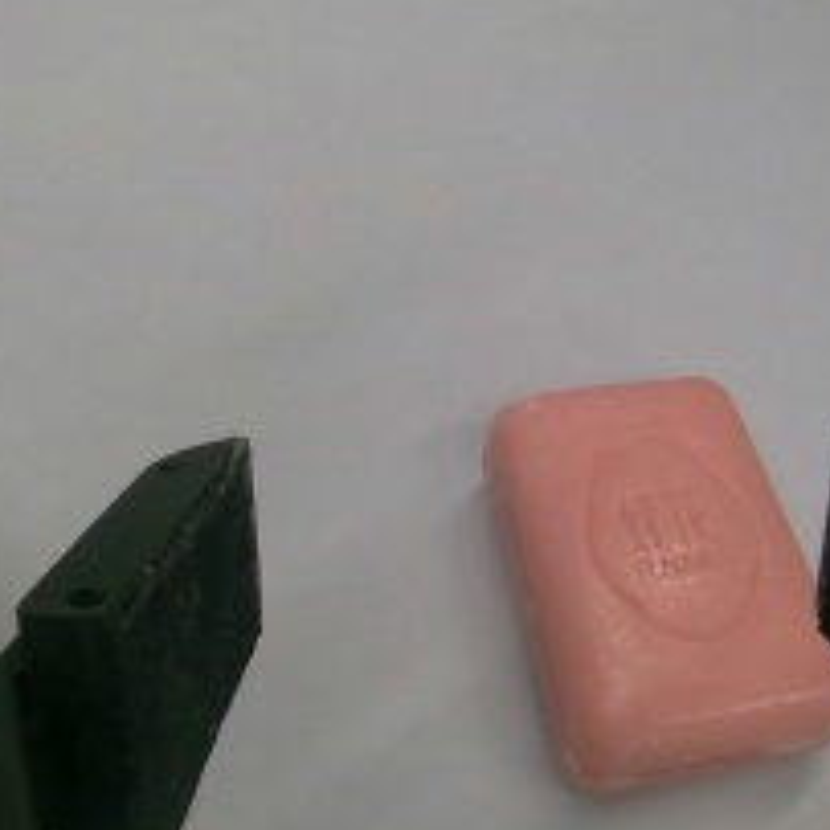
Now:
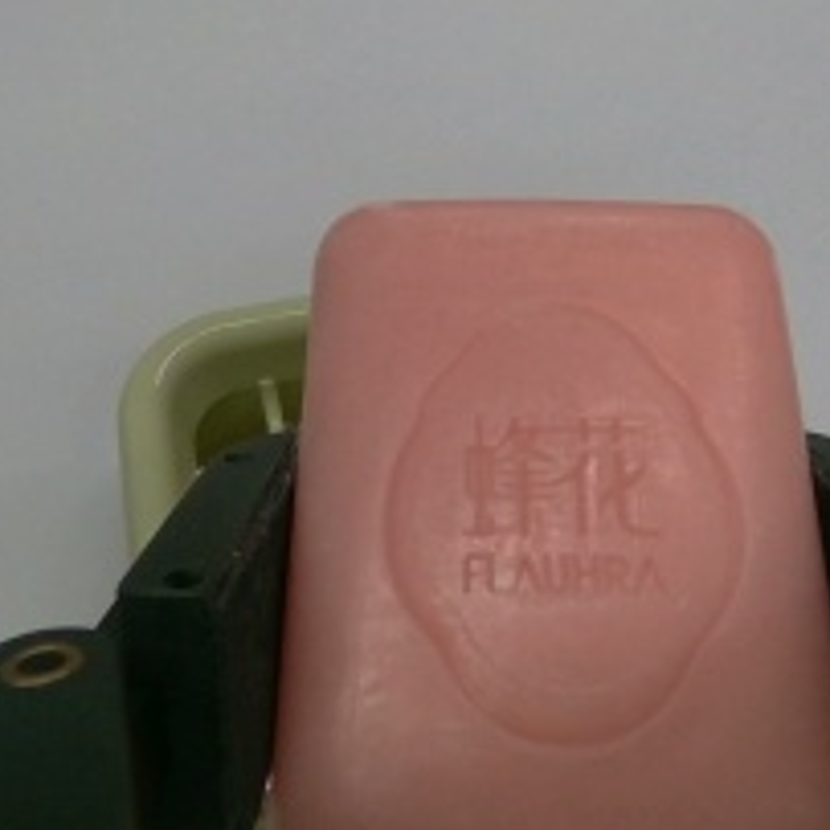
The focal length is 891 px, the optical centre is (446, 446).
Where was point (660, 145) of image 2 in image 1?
[73, 251]
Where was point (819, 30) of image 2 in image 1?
[254, 118]
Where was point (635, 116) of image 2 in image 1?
[53, 226]
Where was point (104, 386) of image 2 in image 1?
out of view
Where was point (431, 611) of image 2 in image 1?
moved
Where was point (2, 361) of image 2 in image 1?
out of view
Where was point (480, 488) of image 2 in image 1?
moved
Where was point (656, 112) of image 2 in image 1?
[74, 219]
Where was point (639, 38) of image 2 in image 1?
[71, 148]
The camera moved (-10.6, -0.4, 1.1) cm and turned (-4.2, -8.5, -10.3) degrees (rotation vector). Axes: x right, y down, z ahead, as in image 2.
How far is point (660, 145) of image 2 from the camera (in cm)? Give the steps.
Match in image 1: (73, 251)
Lens distortion: small
Without the rotation = (73, 251) rotated by (4.2, 8.5, 10.3) degrees = (258, 141)
Disparity in x = 258 - 660 = -402 px
Pixels from centre = 258 - 446 = -188 px
Depth = (focal length * move right - pixels from centre * move ahead) / disparity = (891 * (-10.6) - (-188) * 1.1) / (-402) = (-9444.6 - (-206.8)) / (-402) = -9237.8 / (-402) = 23.0 cm
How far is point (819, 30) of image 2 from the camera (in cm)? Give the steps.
Match in image 1: (254, 118)
Lens distortion: small
Without the rotation = (254, 118) rotated by (4.2, 8.5, 10.3) degrees = (453, 30)
Disparity in x = 453 - 819 = -366 px
Pixels from centre = 453 - 446 = 7 px
Depth = (focal length * move right - pixels from centre * move ahead) / disparity = (891 * (-10.6) - 7 * 1.1) / (-366) = (-9444.6 - 7.7) / (-366) = -9452.3 / (-366) = 25.8 cm
